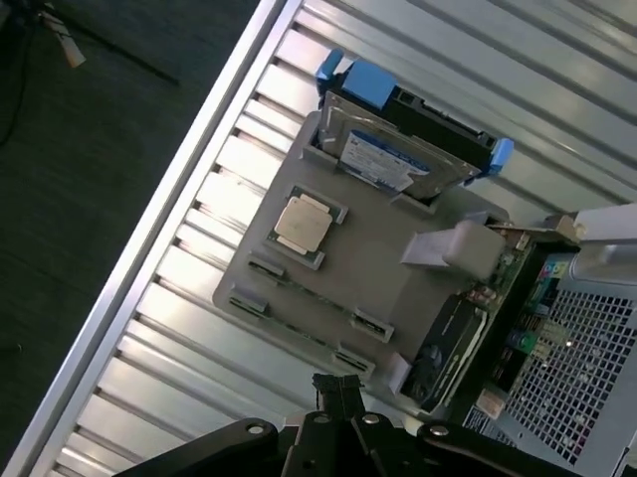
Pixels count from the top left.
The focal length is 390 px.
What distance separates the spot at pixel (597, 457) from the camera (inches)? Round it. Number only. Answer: 9
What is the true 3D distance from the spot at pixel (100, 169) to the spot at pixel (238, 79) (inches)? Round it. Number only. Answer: 41
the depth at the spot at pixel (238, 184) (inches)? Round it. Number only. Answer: 15
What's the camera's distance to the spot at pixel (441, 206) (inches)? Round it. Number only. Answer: 15
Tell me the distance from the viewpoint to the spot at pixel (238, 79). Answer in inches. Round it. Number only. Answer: 15
